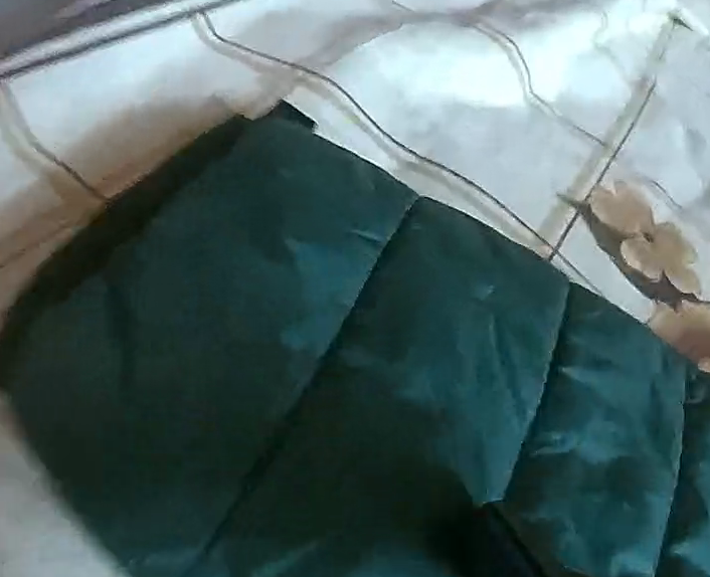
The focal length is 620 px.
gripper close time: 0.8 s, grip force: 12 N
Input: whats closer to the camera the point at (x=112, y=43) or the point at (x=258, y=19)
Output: point at (x=112, y=43)
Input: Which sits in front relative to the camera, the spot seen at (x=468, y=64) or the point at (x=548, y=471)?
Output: point at (x=548, y=471)
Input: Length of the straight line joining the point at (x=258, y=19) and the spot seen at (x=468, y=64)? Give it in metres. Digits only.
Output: 0.089
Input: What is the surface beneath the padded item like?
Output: It is a whitish, cloth-like surface with thin lines and a floral pattern in brown and tan.
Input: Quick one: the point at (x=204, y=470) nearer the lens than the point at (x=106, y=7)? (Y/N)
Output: Y
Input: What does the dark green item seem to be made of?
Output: It seems to be made of a slightly shiny, padded synthetic fabric.
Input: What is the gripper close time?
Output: The gripper close time is 0.8 s.
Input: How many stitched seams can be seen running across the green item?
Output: Three stitched seams can be seen running across it.
